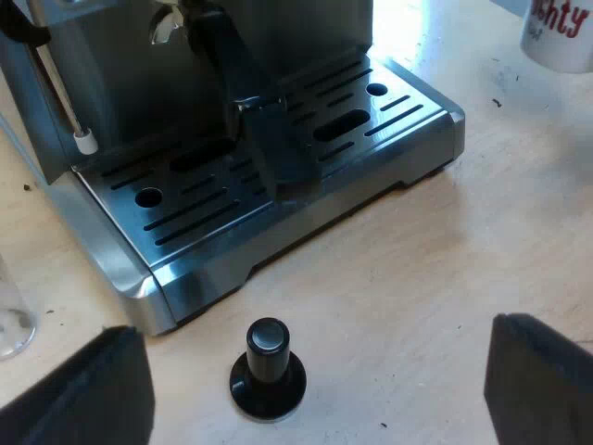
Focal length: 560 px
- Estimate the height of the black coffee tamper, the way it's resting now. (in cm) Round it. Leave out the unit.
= 7
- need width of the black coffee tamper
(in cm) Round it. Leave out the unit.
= 5
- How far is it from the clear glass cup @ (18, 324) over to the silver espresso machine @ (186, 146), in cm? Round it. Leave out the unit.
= 17
